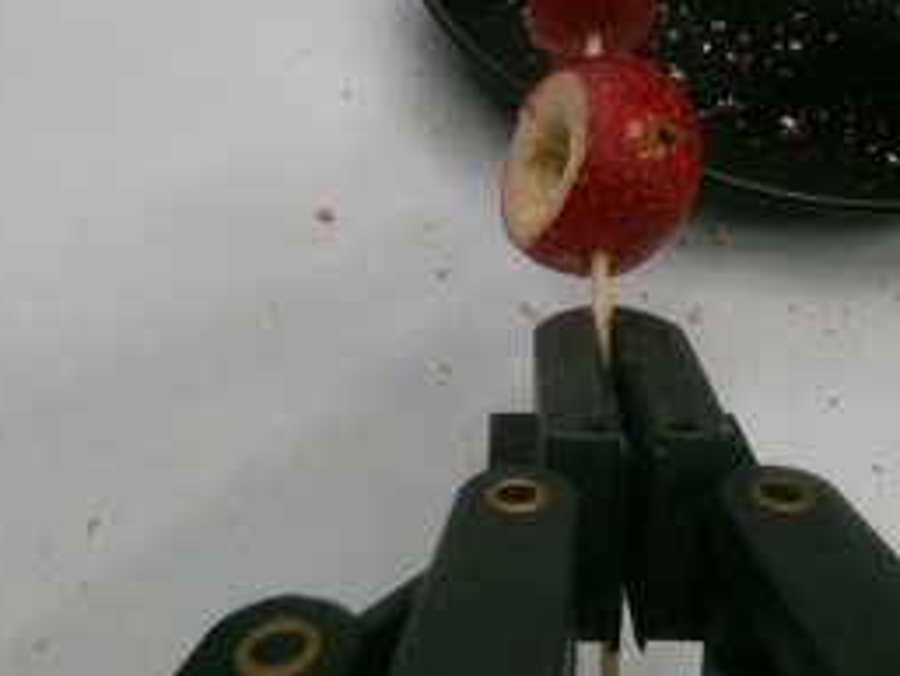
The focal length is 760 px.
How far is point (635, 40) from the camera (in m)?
0.108
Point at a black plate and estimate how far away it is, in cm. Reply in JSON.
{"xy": [873, 71], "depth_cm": 23.9}
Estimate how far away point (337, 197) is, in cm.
18.4
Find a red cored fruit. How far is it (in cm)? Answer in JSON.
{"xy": [607, 145], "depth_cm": 8.4}
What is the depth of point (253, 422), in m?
0.144
